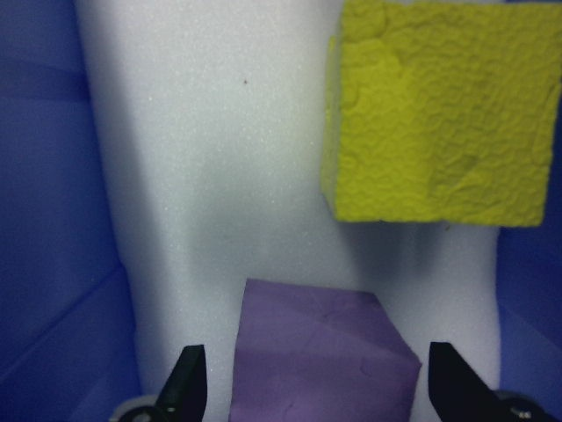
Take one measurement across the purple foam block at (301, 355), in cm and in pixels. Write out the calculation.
Real size ≈ 6.0 cm
Endpoints: (235, 350), (420, 366)
Size in pixels = sqrt((420 - 235)^2 + (366 - 350)^2) = 186 px
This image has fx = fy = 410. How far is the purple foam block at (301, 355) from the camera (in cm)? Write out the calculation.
Distance from the camera = focal length * real size / size in pixels = 410 * 6.0 / 186 = 13.2 cm
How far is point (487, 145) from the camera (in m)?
0.112
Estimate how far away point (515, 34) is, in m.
0.106
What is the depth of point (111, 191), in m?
0.178
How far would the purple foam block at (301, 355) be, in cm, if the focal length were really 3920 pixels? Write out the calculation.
Distance from the camera = focal length * real size / size in pixels = 3920 * 6.0 / 186 = 126.5 cm
